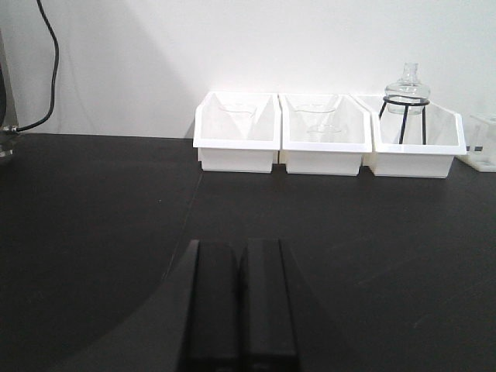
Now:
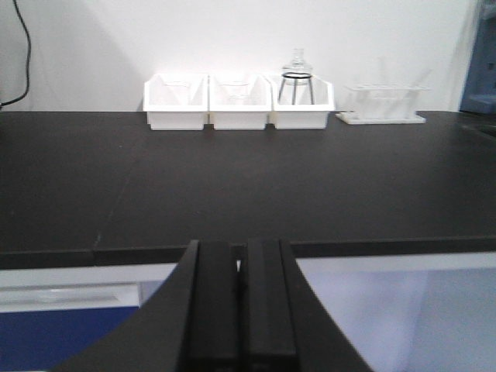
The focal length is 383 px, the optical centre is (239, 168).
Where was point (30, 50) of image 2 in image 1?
[58, 60]
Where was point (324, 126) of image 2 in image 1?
[445, 175]
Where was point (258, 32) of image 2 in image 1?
[349, 39]
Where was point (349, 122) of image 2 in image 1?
[479, 169]
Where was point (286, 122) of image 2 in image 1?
[390, 168]
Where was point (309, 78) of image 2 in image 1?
[425, 105]
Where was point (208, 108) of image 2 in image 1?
[281, 146]
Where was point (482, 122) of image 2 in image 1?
out of view
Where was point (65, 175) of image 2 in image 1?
[70, 263]
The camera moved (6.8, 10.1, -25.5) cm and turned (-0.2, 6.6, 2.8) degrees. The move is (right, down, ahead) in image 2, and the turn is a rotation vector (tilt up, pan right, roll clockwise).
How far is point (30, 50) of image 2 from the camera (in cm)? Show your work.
Same point in image 1: (58, 60)
Lens distortion: small
Without the rotation = (58, 60) rotated by (0.2, -6.6, -2.8) degrees = (-5, 62)
Parallax in x = -5 - 30 = -35 px
Pixels from centre = -5 - 239 = -244 px
Depth = (focal length × move right - pixels from centre × move ahead) / parallax = (383 × 6.8 - (-244) × (-25.5)) / (-35) = (2604.4 - 6222) / (-35) = -3617.6 / (-35) = 103.4 cm
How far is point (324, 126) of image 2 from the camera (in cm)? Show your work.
Same point in image 1: (445, 175)
Lens distortion: small
Without the rotation = (445, 175) rotated by (0.2, -6.6, -2.8) degrees = (391, 165)
Parallax in x = 391 - 324 = 67 px
Pixels from centre = 391 - 239 = 152 px
Depth = (focal length × move right - pixels from centre × move ahead) / parallax = (383 × 6.8 - 152 × (-25.5)) / 67 = (2604.4 - (-3876)) / 67 = 6480.4 / 67 = 96.7 cm
